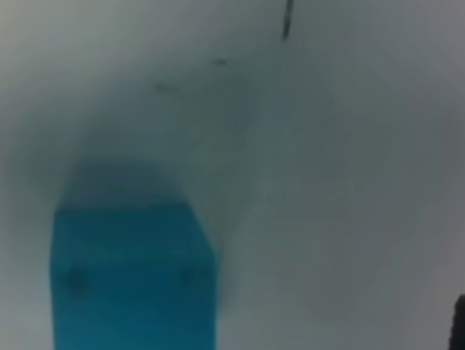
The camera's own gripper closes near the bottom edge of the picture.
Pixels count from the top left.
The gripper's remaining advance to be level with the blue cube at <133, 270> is 3.7 cm.
